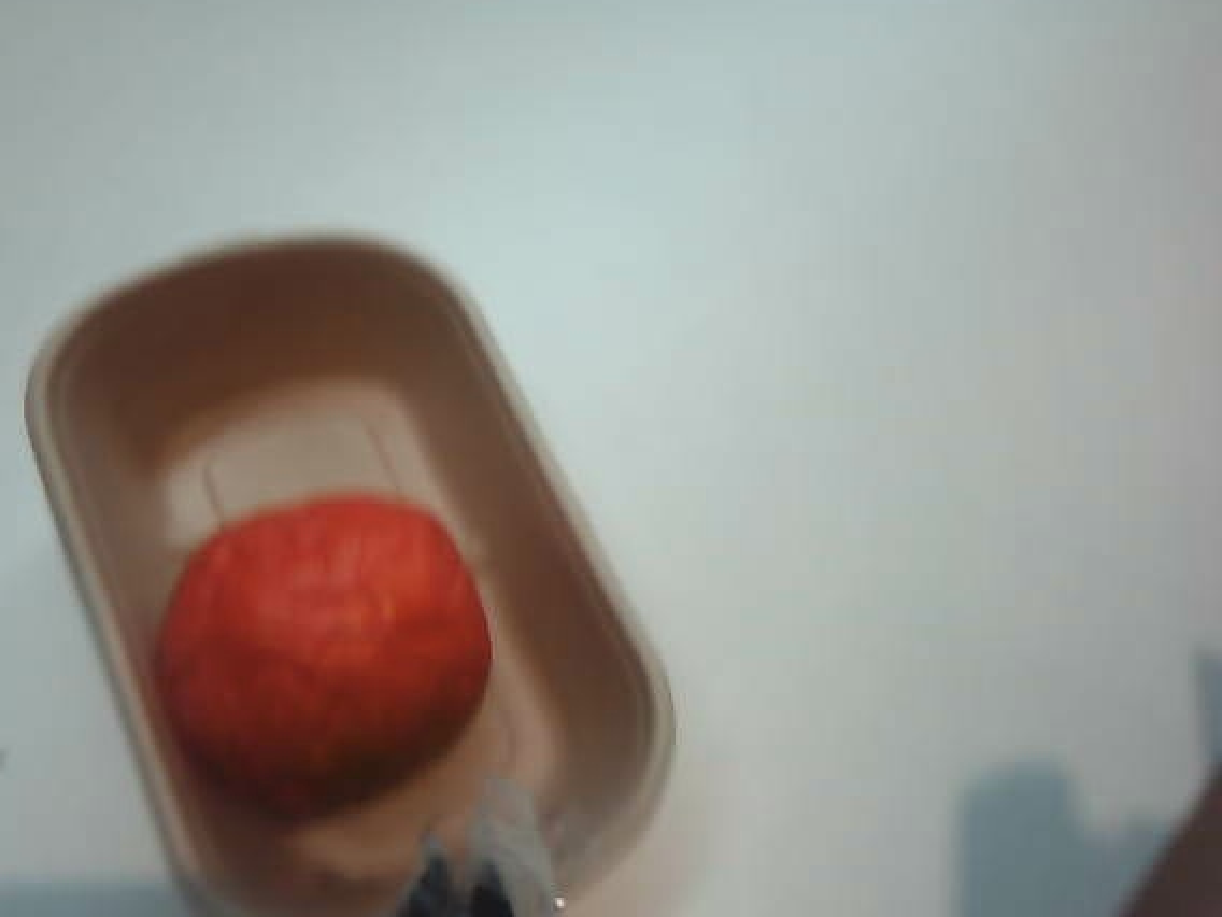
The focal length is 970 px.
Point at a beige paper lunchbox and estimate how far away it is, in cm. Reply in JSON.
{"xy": [244, 379], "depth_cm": 28.1}
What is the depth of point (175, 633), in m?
0.198
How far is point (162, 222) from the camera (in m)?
0.309
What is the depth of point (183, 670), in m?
0.196
